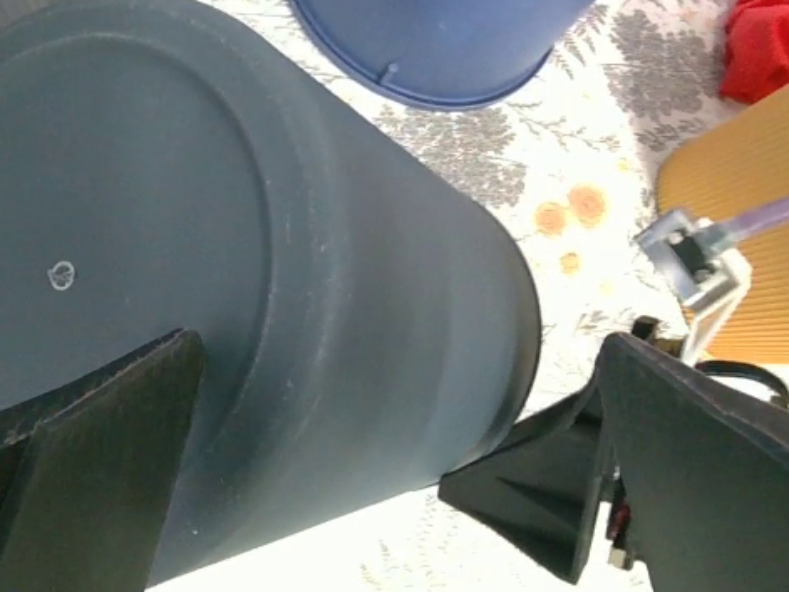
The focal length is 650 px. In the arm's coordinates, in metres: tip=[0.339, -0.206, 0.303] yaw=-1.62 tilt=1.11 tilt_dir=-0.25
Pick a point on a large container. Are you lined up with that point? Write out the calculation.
Large container: at (123, 176)
Spot straight below the gripper: (233, 375)
Error right in the picture ≈ -0.062 m
Error up in the picture ≈ 0.040 m
Picture right, in the arm's axes = (cos(yaw), sin(yaw)) = (cos(-1.62), sin(-1.62)) = (-0.049, -0.999)
Picture up, in the arm's axes = (-sin(yaw), cos(yaw)) = (0.999, -0.049)
Move = error right × picture right + error up × picture up = -0.062 × (-0.049, -0.999) + 0.040 × (0.999, -0.049) = (0.043, 0.060) m
Target = tip + move = (0.339, -0.206) + (0.043, 0.060) = (0.382, -0.146) m
Distance to move = √(0.043² + 0.060²) = 0.074 m
Lined up (within 0.02 m)? 0.074 ≥ 0.02, so no
